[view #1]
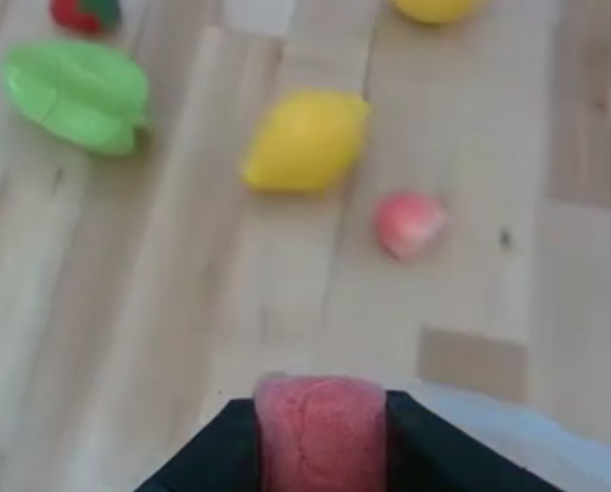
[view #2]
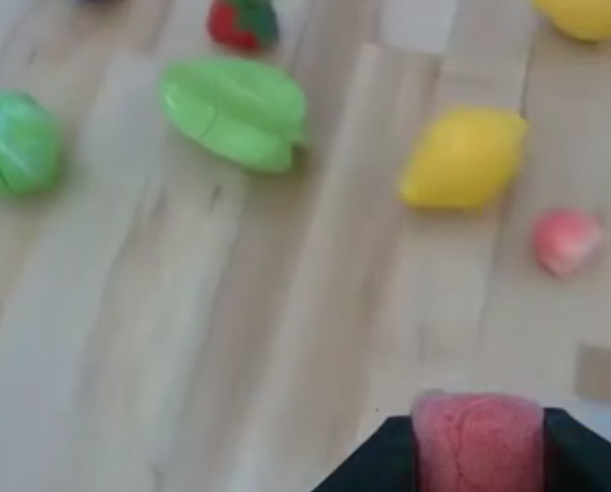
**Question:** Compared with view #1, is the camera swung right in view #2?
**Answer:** No

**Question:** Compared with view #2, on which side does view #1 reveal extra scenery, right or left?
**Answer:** Right

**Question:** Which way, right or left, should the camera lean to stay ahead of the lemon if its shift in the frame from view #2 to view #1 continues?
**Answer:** Left

